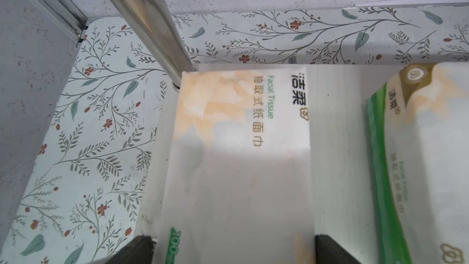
Measured against the claw, the chrome leg at x=148, y=27 lies left.
Looking through the wrist camera, the vertical separation between the gripper's forward line and the chrome leg at x=148, y=27 is 99 mm up.
The range from the camera to the chrome leg at x=148, y=27 is 125 mm.
